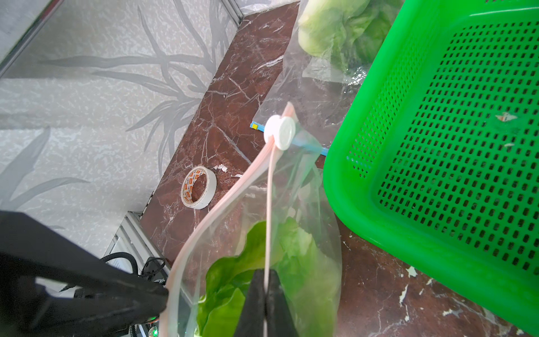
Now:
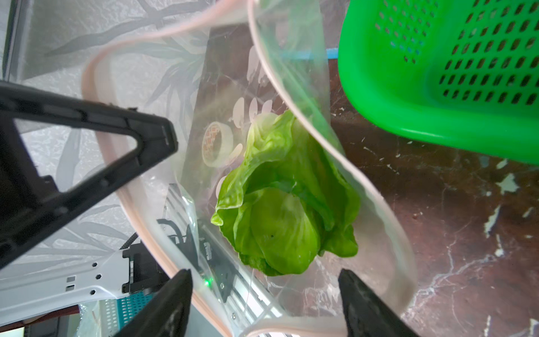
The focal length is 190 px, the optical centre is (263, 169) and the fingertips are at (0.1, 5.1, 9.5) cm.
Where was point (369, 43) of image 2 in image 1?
[342, 167]
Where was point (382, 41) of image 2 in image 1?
[349, 168]
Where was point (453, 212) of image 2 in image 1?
[382, 285]
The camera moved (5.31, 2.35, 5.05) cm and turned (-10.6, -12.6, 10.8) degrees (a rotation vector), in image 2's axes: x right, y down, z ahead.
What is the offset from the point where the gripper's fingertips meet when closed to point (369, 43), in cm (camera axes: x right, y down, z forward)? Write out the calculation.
Same point in image 1: (342, 167)
Lens distortion: small, but non-square pixels can throw off triangulation
Estimated depth ≈ 13.4 cm
Right of the camera ≈ 7.5 cm
Down from the camera ≈ -8.4 cm
Offset = (right, down, depth) - fingertips = (7.5, -8.4, 13.4) - (0.1, 5.1, 9.5) = (7.4, -13.5, 3.9) cm
Between the fingers? no
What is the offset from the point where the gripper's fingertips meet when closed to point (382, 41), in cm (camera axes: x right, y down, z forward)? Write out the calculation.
Same point in image 1: (349, 168)
Lens distortion: small, but non-square pixels can throw off triangulation
Estimated depth ≈ 14.2 cm
Right of the camera ≈ 8.9 cm
Down from the camera ≈ -9.0 cm
Offset = (right, down, depth) - fingertips = (8.9, -9.0, 14.2) - (0.1, 5.1, 9.5) = (8.8, -14.1, 4.7) cm
Between the fingers? no
